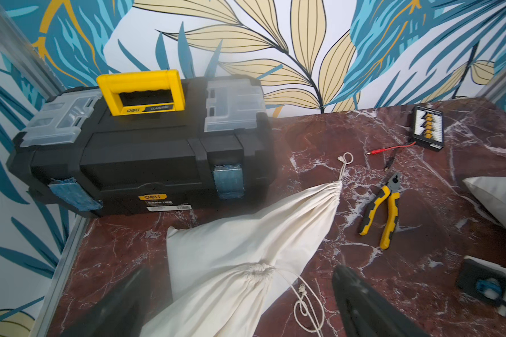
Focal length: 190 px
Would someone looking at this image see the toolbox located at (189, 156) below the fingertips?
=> no
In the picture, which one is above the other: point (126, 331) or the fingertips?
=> the fingertips
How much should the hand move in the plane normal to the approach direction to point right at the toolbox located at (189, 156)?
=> left 74 mm; down 25 mm
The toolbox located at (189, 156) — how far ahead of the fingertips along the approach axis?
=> 189 mm
